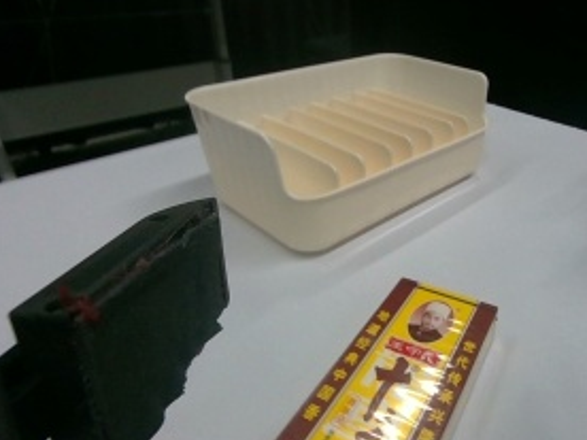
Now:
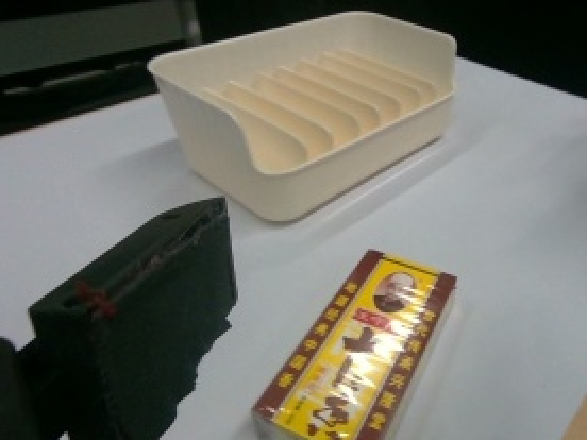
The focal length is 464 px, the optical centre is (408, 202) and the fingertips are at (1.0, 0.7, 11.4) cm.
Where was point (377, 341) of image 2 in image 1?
[412, 372]
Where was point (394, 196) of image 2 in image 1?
[427, 229]
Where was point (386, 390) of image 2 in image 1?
[423, 426]
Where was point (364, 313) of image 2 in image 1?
[398, 342]
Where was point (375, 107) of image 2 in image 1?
[408, 138]
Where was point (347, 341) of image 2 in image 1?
[380, 371]
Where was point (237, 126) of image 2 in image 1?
[268, 148]
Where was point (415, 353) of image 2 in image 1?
[456, 387]
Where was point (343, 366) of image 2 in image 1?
[375, 398]
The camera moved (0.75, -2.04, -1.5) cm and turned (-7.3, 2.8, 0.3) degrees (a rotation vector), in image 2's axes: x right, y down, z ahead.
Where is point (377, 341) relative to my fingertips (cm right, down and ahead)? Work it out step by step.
In image 1: (412, 372)
Lens distortion: small
Corrected for the turn = (412, 372) rotated by (7.3, -2.8, -0.3) degrees = (390, 308)
Disparity in y = 308 − 341 = -33 px
Pixels from centre = 308 − 202 = 106 px
Depth = (focal length × move down − pixels from centre × move ahead) ÷ disparity = (464 × (-2.04) − 106 × (-1.5)) ÷ (-33) = (-946.56 − (-159)) ÷ (-33) = -787.56 ÷ (-33) = 23.9 cm
Right of the camera = (x − centre x) × depth ÷ focal length = (377 − 408) × 23.9 ÷ 464 = -1.6 cm
Down from the camera = (y − centre y) × depth ÷ focal length = (341 − 202) × 23.9 ÷ 464 = 7.2 cm
From the fingertips = (right, down, depth) − fingertips = (-1.6, 7.2, 23.9) − (1.0, 0.7, 11.4) = (-2.6, 6.5, 12.5) cm
Would the fingertips close on that exact spot? no
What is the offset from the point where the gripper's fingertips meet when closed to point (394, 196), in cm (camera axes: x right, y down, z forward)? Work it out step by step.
In image 1: (427, 229)
Lens distortion: small
Corrected for the turn = (427, 229) rotated by (7.3, -2.8, -0.3) degrees = (404, 170)
Disparity in y = 170 − 196 = -26 px
Pixels from centre = 170 − 202 = -32 px
Depth = (focal length × move down − pixels from centre × move ahead) ÷ disparity = (464 × (-2.04) − (-32) × (-1.5)) ÷ (-26) = (-946.56 − 48) ÷ (-26) = -994.56 ÷ (-26) = 38.3 cm
Right of the camera = (x − centre x) × depth ÷ focal length = (394 − 408) × 38.3 ÷ 464 = -1.2 cm
Down from the camera = (y − centre y) × depth ÷ focal length = (196 − 202) × 38.3 ÷ 464 = -0.5 cm
From the fingertips = (right, down, depth) − fingertips = (-1.2, -0.5, 38.3) − (1.0, 0.7, 11.4) = (-2.2, -1.2, 26.9) cm
Would the fingertips close on that exact spot? no
